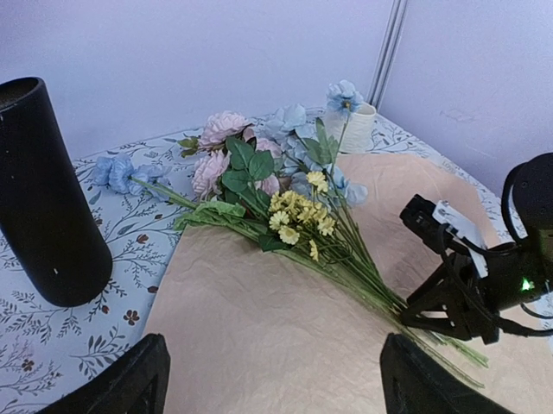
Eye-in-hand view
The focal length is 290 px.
1. How far back from the lens is pixel column 295, row 143? Measure in m. A rough figure will do.
0.42
2. Check whether the distance from the camera to pixel column 391, row 386 exceeds 0.2 m.
Nope
3. What's the distance to pixel column 156, row 291 from the camera position? Measure in m. A rough figure will do.
0.27
4. how far away is pixel column 187, row 306 from the camera in this shot
Measure in m. A rough figure will do.
0.27
5. i need the depth for pixel column 321, row 397
Measure in m. A rough figure will do.
0.22
